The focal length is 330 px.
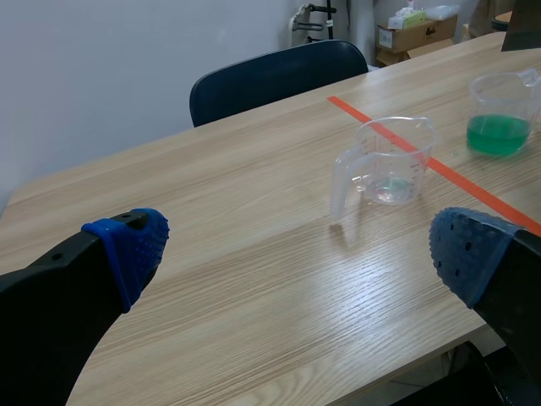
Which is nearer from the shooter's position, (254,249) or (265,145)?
(254,249)

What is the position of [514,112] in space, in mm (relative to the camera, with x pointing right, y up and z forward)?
(309, 125, 420)

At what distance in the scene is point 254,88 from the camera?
2.496 feet

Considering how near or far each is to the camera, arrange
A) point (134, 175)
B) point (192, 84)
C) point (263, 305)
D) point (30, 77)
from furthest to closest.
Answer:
point (192, 84) → point (30, 77) → point (134, 175) → point (263, 305)

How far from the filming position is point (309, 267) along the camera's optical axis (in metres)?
0.377

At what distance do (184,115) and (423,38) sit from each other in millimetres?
1904

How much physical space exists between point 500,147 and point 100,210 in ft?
1.988

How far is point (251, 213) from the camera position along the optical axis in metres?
0.465

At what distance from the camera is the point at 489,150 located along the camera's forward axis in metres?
0.463

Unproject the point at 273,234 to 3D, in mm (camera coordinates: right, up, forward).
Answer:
(0, -32, 425)

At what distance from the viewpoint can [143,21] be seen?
3.106 ft

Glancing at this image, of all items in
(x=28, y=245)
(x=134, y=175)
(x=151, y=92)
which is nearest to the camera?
(x=28, y=245)

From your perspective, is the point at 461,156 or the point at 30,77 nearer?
the point at 461,156

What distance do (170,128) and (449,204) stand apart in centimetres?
92.1

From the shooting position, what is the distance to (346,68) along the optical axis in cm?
79.3

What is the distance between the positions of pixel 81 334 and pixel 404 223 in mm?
381

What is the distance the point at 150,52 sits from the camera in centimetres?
98.4

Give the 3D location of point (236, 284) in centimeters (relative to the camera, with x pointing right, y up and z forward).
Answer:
(-4.2, -8.5, 37.6)

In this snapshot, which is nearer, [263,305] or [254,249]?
[263,305]

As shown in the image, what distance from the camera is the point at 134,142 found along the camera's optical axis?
0.938 meters

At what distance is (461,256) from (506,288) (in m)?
0.014

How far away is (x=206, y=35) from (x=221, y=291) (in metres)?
1.207

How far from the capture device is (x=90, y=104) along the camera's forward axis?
791 mm
